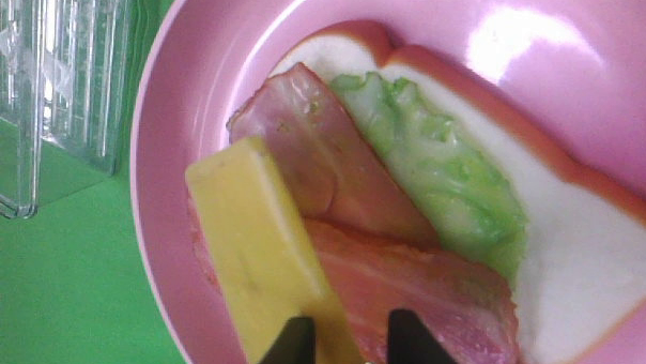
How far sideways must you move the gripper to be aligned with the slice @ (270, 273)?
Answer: The left/right displacement of the slice @ (270, 273) relative to the tool tip is 1.7 cm left.
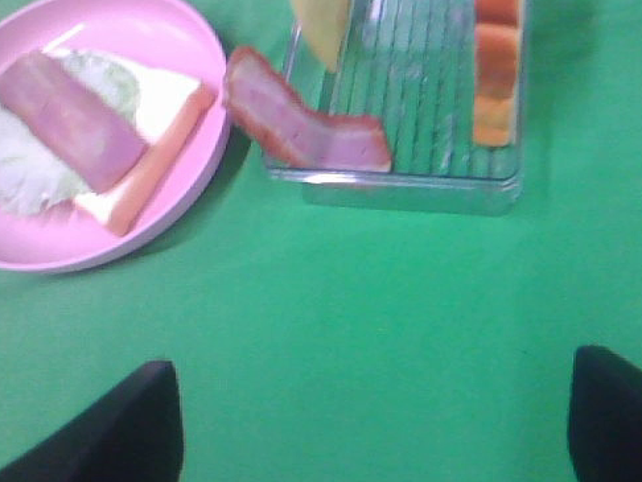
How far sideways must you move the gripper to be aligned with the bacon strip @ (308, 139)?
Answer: The left/right displacement of the bacon strip @ (308, 139) relative to the tool tip is 2.7 cm left.
